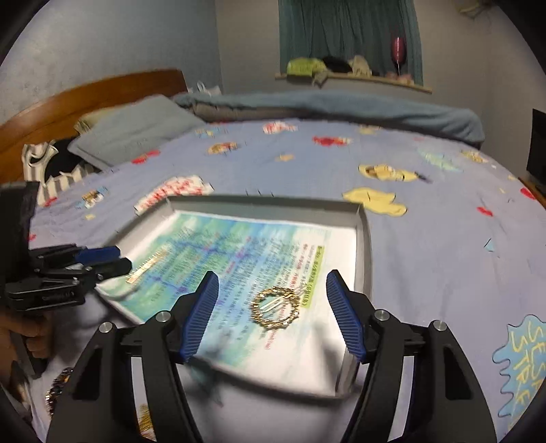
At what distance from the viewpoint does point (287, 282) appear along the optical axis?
184 mm

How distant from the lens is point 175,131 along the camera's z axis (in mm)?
891

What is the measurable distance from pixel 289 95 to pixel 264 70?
4.298ft

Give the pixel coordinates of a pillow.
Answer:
(137, 130)

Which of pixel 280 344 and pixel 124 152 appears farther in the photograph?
pixel 124 152

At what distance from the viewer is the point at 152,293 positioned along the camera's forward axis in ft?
0.607

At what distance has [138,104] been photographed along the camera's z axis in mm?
857

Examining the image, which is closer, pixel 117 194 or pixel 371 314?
pixel 371 314

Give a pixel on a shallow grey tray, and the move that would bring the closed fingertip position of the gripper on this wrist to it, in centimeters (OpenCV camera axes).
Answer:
(266,201), offset (-0.6, -6.4, 12.6)

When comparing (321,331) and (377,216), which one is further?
(377,216)

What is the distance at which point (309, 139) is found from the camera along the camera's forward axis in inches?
24.57

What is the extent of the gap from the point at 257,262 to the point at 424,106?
107.9 centimetres

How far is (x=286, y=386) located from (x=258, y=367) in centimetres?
2.4

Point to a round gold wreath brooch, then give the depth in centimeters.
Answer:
[275, 307], 16.4 centimeters

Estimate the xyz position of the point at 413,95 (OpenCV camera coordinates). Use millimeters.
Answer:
(1402, -1261, 1403)

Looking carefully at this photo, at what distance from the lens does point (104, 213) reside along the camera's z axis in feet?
1.154

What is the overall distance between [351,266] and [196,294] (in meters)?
0.146

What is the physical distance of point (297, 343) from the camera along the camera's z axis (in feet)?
0.438

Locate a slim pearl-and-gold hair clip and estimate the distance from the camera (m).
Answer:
(147, 266), 0.220 m

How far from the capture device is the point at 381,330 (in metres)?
0.065

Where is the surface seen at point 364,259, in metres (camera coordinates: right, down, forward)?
(0.078, 0.029, 0.160)
